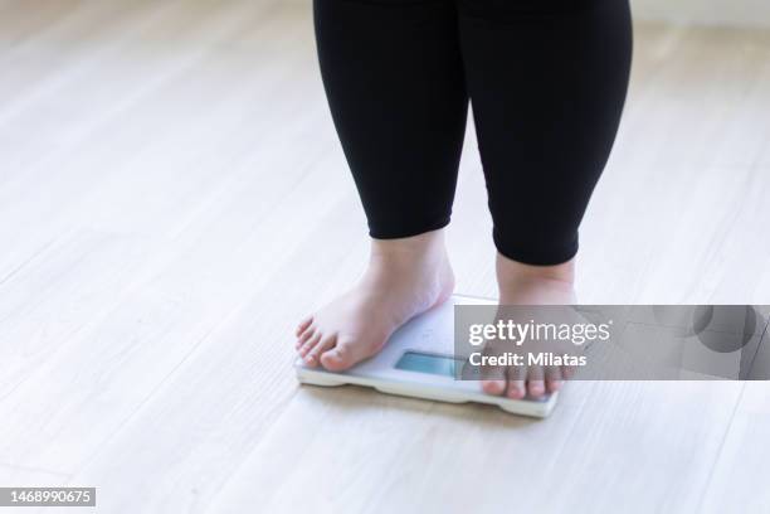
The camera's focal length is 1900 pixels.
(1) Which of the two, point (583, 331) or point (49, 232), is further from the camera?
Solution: Point (49, 232)
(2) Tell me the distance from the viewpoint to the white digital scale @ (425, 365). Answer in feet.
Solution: 6.6ft
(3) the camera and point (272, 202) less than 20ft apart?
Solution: Yes
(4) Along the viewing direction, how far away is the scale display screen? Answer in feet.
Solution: 6.7ft
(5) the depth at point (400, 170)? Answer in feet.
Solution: 6.5ft
